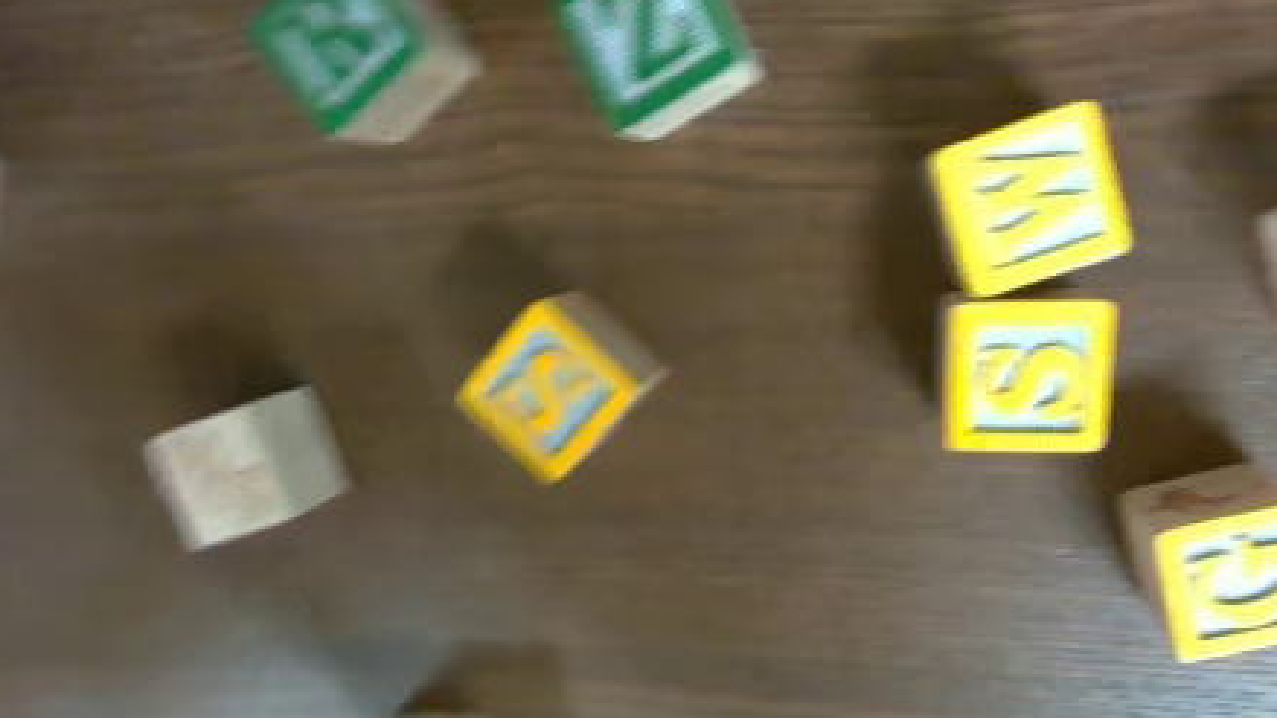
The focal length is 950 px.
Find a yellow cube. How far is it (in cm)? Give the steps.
Pixel: (1028, 196)
Edges: (947, 229), (1115, 172)
Span in the image = sqrt((1115 - 947)^2 + (229 - 172)^2) = 177 px
Physical span: about 3.2 cm
Depth = focal length * physical span / span in the image = 950 * 3.2 / 177 = 17.2 cm
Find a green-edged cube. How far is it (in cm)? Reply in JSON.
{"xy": [356, 36], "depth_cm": 19.9}
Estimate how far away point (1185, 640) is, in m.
0.198
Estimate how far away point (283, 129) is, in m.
0.240
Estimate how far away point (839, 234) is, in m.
0.220
